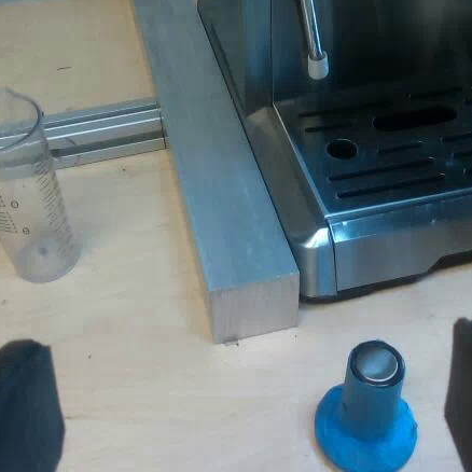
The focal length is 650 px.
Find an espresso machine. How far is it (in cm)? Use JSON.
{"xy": [397, 83], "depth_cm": 44.8}
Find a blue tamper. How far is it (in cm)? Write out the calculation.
Position in the image: (365, 428)
Edges: (319, 406), (407, 406)
Size in the image = 407 - 319 = 88 px
True size ≈ 4.4 cm
Distance from the camera = focal length · true size / size in the image = 650 · 4.4 / 88 = 32.5 cm
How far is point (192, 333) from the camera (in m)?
0.38
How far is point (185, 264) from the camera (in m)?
0.42
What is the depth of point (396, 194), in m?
0.37
